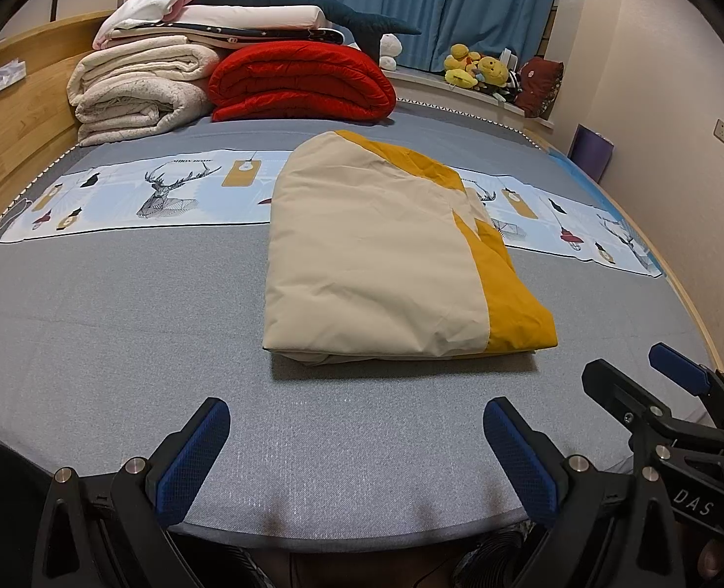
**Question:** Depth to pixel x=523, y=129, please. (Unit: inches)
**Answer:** About 49.2 inches from the camera.

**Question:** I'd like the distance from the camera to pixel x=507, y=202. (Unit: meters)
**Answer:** Estimated at 0.605 meters.

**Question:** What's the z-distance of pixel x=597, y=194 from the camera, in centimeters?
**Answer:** I'd say 82.4 centimeters.

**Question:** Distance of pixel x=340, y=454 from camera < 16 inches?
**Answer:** yes

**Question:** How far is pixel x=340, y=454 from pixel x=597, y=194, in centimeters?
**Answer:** Close to 118.9 centimeters.

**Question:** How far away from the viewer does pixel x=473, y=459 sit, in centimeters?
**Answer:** 23.1 centimeters or so.

